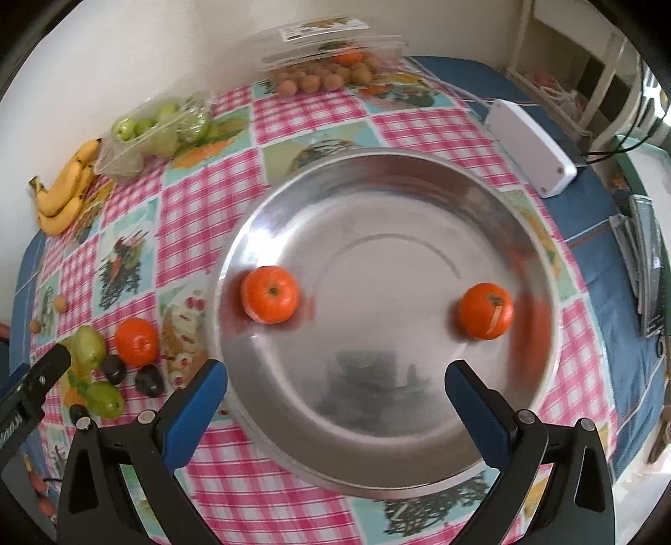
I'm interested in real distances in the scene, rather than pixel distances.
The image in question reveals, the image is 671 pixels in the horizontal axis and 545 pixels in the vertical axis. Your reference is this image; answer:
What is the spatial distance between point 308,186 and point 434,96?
229mm

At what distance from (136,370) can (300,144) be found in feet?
0.883

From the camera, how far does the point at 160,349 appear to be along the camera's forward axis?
0.588ft

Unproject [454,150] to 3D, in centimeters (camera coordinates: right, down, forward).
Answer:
(12.1, -13.8, 21.1)

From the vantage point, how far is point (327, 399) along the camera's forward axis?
0.513ft

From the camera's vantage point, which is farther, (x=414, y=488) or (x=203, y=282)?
(x=203, y=282)

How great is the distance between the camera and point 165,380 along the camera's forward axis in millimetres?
171

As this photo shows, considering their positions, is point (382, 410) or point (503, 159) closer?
point (382, 410)

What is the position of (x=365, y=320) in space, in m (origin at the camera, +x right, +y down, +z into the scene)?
(0.021, 0.022, 0.171)

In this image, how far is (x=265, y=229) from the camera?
17.7 centimetres

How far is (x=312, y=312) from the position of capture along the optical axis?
0.577ft

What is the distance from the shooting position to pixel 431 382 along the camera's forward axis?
15.3cm

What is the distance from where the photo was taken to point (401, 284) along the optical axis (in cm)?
17.7

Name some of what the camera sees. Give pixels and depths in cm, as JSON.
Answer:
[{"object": "white box", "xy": [529, 147], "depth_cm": 17.5}, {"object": "silver plate", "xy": [378, 168], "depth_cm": 18.2}]

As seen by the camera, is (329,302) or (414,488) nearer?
(414,488)

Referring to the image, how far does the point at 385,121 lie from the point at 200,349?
10.95 inches

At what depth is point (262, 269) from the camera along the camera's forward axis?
0.522ft

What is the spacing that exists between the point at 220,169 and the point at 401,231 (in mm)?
193
